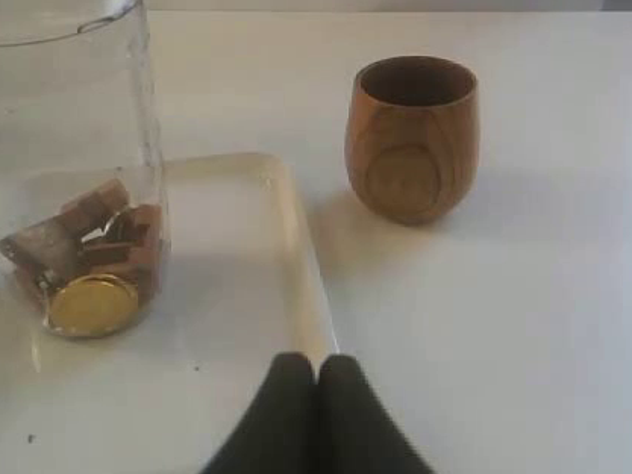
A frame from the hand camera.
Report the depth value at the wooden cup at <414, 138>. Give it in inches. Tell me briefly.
The depth of the wooden cup at <414, 138> is 16.2 inches.
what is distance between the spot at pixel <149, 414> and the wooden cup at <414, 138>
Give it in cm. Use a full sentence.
Taking depth into account, the spot at pixel <149, 414> and the wooden cup at <414, 138> are 20.1 centimetres apart.
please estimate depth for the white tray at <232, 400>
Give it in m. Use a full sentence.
The distance between the lens and the white tray at <232, 400> is 0.339 metres.
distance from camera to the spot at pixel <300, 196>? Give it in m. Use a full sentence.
The spot at pixel <300, 196> appears at a camera distance of 0.479 metres.
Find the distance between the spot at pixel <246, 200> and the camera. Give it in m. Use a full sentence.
From the lens, the spot at pixel <246, 200> is about 0.474 metres away.
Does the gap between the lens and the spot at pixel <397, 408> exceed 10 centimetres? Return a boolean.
true
